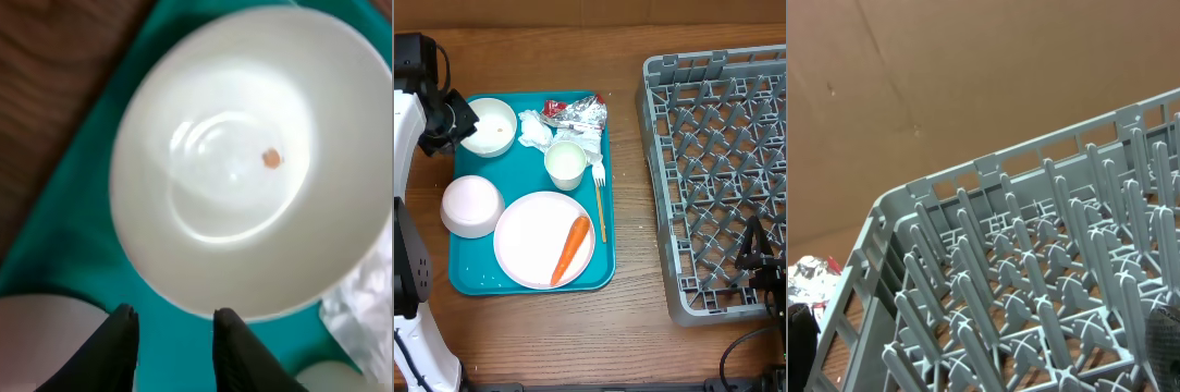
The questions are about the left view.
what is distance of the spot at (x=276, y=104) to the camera approx. 16.4 cm
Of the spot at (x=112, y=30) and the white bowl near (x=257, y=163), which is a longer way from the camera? the white bowl near (x=257, y=163)
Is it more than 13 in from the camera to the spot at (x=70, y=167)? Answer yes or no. no
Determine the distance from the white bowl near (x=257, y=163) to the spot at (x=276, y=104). approx. 2.9 cm
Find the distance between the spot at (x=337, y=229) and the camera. approx. 16.6 cm
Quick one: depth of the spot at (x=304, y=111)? approx. 16.7 cm
